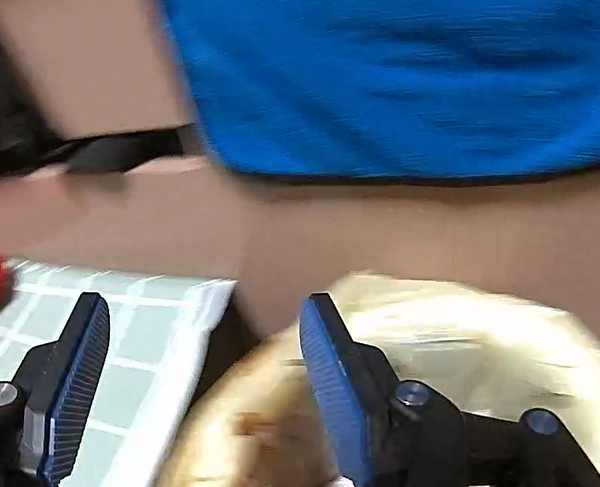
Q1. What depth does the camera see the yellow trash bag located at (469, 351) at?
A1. 285 mm.

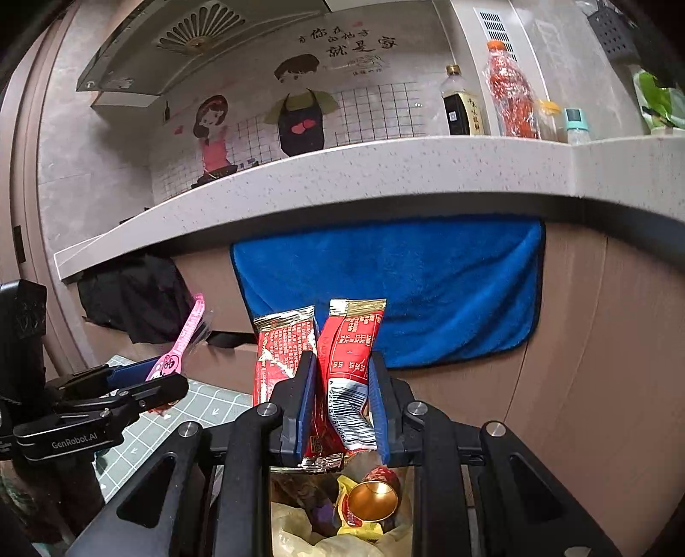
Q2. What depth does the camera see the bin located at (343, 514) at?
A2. 265 mm.

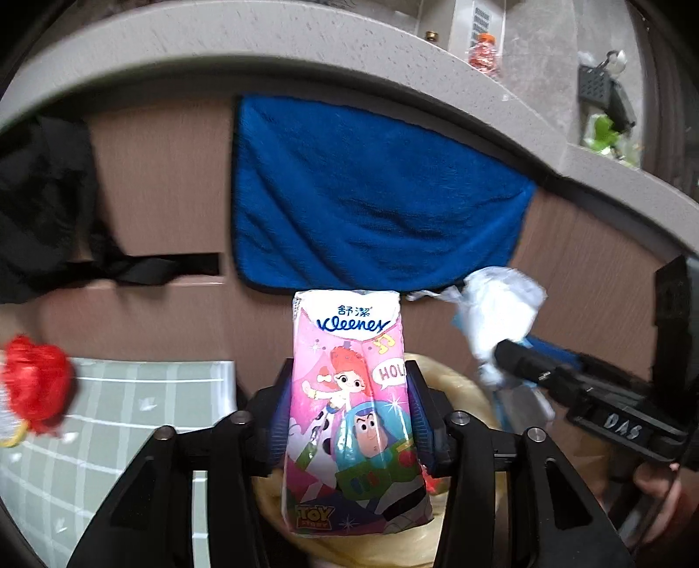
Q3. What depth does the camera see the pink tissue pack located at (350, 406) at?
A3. 93 mm.

